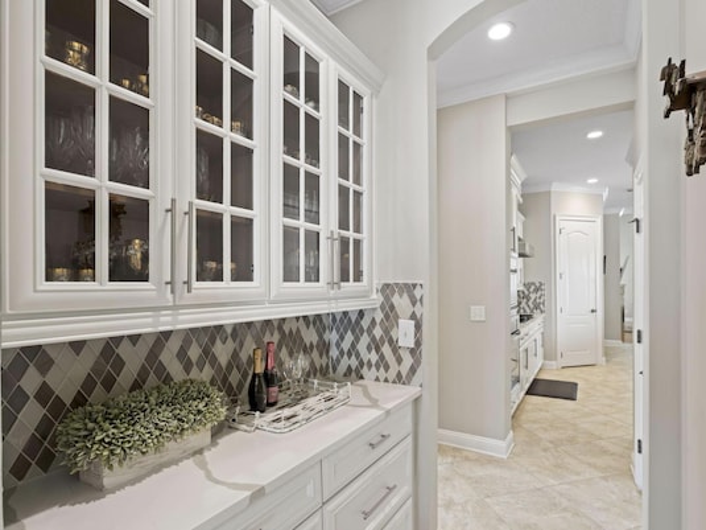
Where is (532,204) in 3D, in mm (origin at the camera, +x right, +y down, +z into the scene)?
(3075, -1036, 6536)

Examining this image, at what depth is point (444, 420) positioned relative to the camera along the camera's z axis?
3420 millimetres

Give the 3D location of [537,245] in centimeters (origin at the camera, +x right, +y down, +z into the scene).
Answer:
(314, -33, 648)

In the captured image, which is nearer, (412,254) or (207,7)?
(207,7)

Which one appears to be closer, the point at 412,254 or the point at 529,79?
the point at 412,254

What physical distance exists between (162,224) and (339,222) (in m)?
0.85

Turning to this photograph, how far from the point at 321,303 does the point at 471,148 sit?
2303 mm

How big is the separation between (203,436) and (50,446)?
0.39 metres

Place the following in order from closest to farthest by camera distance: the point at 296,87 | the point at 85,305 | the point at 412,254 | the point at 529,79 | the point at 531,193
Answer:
the point at 85,305
the point at 296,87
the point at 412,254
the point at 529,79
the point at 531,193

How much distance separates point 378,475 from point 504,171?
8.21ft

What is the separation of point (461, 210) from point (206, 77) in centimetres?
252

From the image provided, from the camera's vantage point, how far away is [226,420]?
151cm

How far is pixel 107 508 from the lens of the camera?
977mm

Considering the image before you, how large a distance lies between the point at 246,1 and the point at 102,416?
1.34m

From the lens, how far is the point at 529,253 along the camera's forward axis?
245 inches

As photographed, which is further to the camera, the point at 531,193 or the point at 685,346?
the point at 531,193

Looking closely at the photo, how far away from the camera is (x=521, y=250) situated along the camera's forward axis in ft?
19.0

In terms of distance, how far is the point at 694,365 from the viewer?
1.26 meters

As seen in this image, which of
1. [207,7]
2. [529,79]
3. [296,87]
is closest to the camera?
[207,7]

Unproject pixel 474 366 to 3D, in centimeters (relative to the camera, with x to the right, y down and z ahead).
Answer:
(102, 85, 323)

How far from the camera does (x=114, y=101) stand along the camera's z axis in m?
1.00

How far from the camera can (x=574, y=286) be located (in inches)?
255

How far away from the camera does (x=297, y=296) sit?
1.53m
